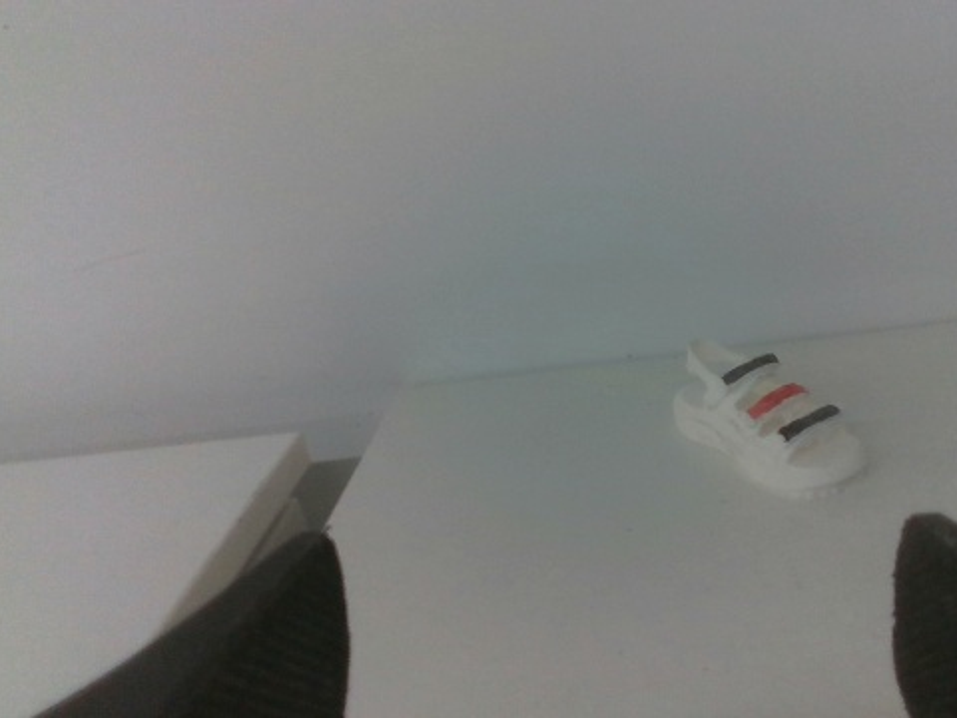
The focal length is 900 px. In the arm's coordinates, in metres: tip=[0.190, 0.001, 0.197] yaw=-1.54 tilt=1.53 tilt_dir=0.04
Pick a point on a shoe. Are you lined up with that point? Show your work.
Shoe: pixel (770, 415)
Where the gripper would land, going straight down: below the picture
Gap right in the picture ~ 0.073 m
Gap up in the picture ~ 0.322 m
Picture right, in the arm's axes = (cos(yaw), sin(yaw)) = (cos(-1.54), sin(-1.54)) = (0.031, -1.000)
Picture up, in the arm's axes = (-sin(yaw), cos(yaw)) = (1.000, 0.031)
Move = gap right * picture right + gap up * picture up = 0.073 * (0.031, -1.000) + 0.322 * (1.000, 0.031) = (0.324, -0.063) m
Target = tip + move = (0.190, 0.001) + (0.324, -0.063) = (0.514, -0.062) m
Distance to move = sqrt(0.324**2 + (-0.063)**2) = 0.330 m
Lined up (within 0.02 m)? 0.330 >= 0.02, so no
